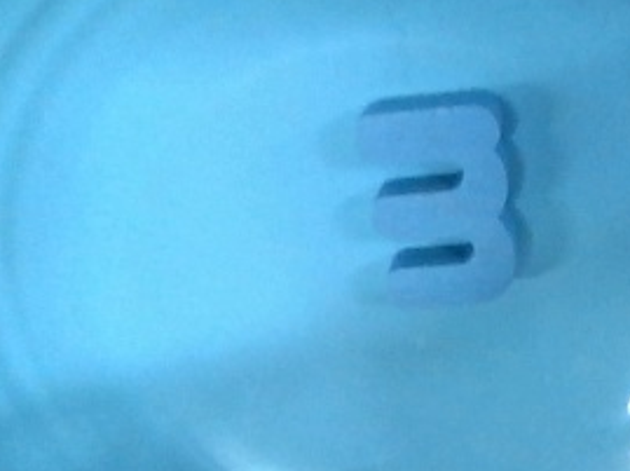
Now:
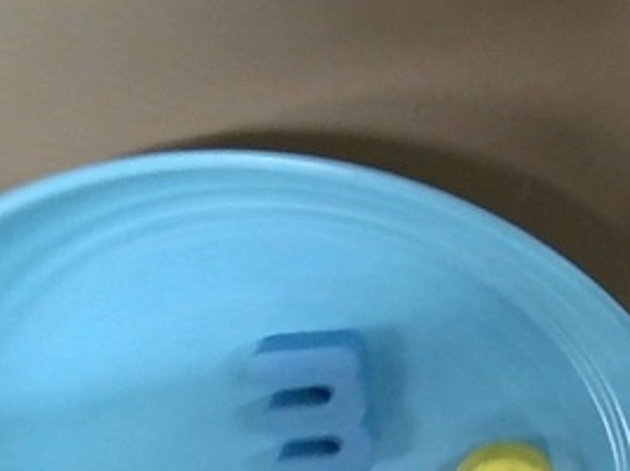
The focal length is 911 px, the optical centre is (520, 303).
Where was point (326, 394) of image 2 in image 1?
[453, 178]
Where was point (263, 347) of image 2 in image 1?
[370, 111]
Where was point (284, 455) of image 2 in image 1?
[398, 266]
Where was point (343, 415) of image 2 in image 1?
[475, 204]
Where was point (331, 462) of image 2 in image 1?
[458, 275]
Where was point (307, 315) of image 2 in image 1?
[429, 68]
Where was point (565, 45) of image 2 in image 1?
out of view
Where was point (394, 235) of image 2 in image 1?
out of view
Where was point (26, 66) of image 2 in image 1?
out of view
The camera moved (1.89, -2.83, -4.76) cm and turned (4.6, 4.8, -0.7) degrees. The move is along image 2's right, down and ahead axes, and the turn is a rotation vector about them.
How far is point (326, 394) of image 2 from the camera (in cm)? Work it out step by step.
Match in image 1: (453, 178)
Lens distortion: small
With the camera's turn undone = (453, 178) rotated by (-4.6, -4.8, 0.7) degrees = (377, 250)
Shift in y = 250 - 394 = -144 px
Pixels from centre = 250 - 303 = -53 px
Depth = (focal length · move down - pixels from centre · move ahead) / shift = (911 · (-2.83) - (-53) · (-4.76)) / (-144) = (-2578.13 - 252.28) / (-144) = -2830.41 / (-144) = 19.7 cm
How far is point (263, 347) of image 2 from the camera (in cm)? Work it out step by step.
Match in image 1: (370, 111)
Lens distortion: small
With the camera's turn undone = (370, 111) rotated by (-4.6, -4.8, 0.7) degrees = (295, 181)
Shift in y = 181 - 347 = -166 px
Pixels from centre = 181 - 303 = -122 px
Depth = (focal length · move down - pixels from centre · move ahead) / shift = (911 · (-2.83) - (-122) · (-4.76)) / (-166) = (-2578.13 - 580.72) / (-166) = -3158.85 / (-166) = 19.0 cm
